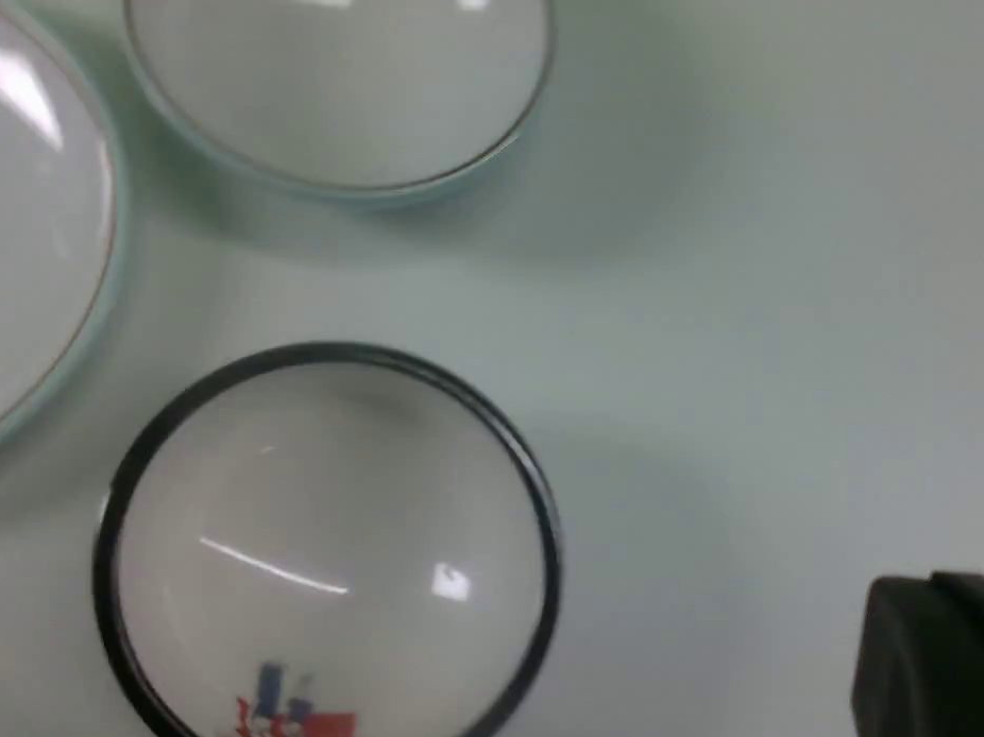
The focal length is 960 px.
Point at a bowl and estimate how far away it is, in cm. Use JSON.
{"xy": [325, 569], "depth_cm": 27.4}
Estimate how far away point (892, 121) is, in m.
0.371
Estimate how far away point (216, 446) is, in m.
0.251
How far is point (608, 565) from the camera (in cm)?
30.9
